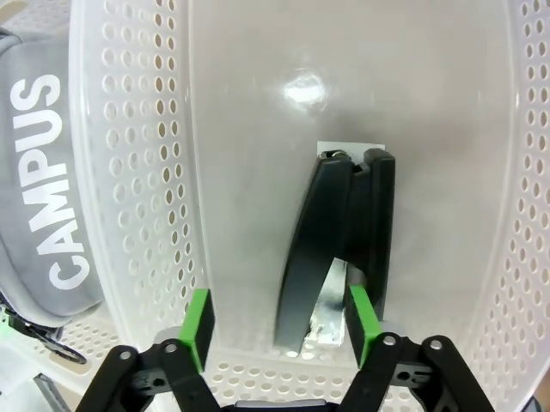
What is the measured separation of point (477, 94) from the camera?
12.9 centimetres

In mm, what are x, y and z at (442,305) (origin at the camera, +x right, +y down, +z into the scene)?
(104, 59, 169)

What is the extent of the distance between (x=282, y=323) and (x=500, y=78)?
0.177 m

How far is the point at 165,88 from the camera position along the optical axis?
0.482 ft

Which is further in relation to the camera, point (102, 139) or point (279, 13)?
point (279, 13)

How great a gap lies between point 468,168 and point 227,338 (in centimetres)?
19.3

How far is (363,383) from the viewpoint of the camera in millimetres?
77

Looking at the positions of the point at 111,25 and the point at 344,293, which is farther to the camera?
the point at 344,293

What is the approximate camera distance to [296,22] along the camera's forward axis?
140 millimetres

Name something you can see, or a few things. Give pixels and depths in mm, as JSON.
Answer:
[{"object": "small black stapler", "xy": [335, 249], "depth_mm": 141}]

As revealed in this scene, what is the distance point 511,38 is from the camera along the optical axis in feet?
0.367

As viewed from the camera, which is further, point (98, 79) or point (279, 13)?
point (279, 13)

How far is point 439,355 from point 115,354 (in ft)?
0.354

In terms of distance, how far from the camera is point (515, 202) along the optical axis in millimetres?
132

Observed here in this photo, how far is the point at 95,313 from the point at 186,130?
197 millimetres

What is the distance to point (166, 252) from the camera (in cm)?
16.1

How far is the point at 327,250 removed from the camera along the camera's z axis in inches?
5.60

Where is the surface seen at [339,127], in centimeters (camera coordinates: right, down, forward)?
(3.3, -4.3, 15.3)
